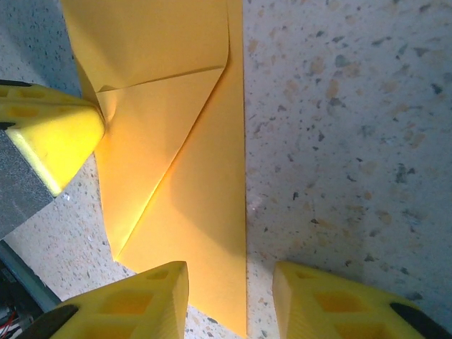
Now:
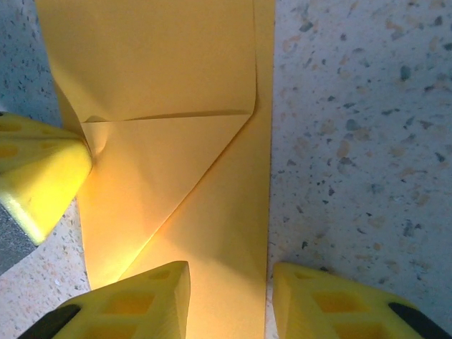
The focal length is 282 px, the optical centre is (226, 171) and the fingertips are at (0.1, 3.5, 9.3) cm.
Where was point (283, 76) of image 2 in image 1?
[272, 15]
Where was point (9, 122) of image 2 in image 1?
[35, 91]
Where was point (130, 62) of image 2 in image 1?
[130, 29]
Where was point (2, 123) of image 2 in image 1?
[29, 91]
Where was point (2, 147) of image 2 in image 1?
[25, 109]
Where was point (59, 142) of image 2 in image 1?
[74, 107]
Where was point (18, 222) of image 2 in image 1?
[38, 173]
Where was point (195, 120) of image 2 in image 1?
[181, 79]
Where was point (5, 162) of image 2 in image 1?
[25, 120]
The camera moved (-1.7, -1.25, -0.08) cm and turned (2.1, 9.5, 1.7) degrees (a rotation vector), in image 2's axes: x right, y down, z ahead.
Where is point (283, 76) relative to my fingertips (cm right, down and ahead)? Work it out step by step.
Match in image 1: (272, 15)
Lens distortion: small
Without the rotation = (272, 15) rotated by (-2.1, -9.5, -1.7) degrees = (220, 29)
Shift in x = 220 - 283 = -63 px
Pixels from centre = 220 - 226 = -6 px
Depth = (focal length * move right - pixels from centre * move ahead) / shift = (282 * (-1.7) - (-6) * (-0.08)) / (-63) = (-479.4 - 0.48) / (-63) = -479.88 / (-63) = 7.6 cm
Right of the camera = (x - centre x) * depth / focal length = (283 - 226) * 7.6 / 282 = 1.5 cm
Down from the camera = (y - centre y) * depth / focal length = (76 - 171) * 7.6 / 282 = -2.6 cm
Offset = (right, down, depth) - fingertips = (1.5, -2.6, 7.6) - (0.1, 3.5, 9.3) = (1.4, -6.1, -1.7) cm
If I closed now, would that point be between the fingertips? no
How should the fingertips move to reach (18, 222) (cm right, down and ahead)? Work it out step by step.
Match in image 1: (38, 173)
Lens distortion: small
Without the rotation = (38, 173) rotated by (-2.1, -9.5, -1.7) degrees = (-39, 192)
Shift in x = -39 - 18 = -57 px
Pixels from centre = -39 - 226 = -265 px
Depth = (focal length * move right - pixels from centre * move ahead) / shift = (282 * (-1.7) - (-265) * (-0.08)) / (-57) = (-479.4 - 21.2) / (-57) = -500.6 / (-57) = 8.8 cm
Right of the camera = (x - centre x) * depth / focal length = (18 - 226) * 8.8 / 282 = -6.5 cm
Down from the camera = (y - centre y) * depth / focal length = (222 - 171) * 8.8 / 282 = 1.6 cm
Offset = (right, down, depth) - fingertips = (-6.5, 1.6, 8.8) - (0.1, 3.5, 9.3) = (-6.6, -1.9, -0.5) cm
If I closed now, would that point be between the fingertips? no
